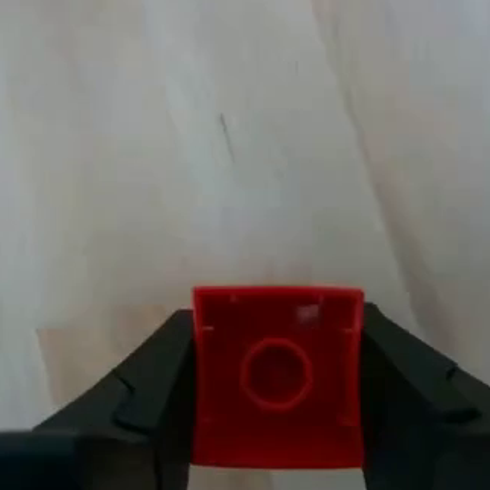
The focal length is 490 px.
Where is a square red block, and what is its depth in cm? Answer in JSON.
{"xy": [276, 375], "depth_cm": 9.2}
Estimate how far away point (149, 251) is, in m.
0.12
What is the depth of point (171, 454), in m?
0.07
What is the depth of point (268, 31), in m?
0.12
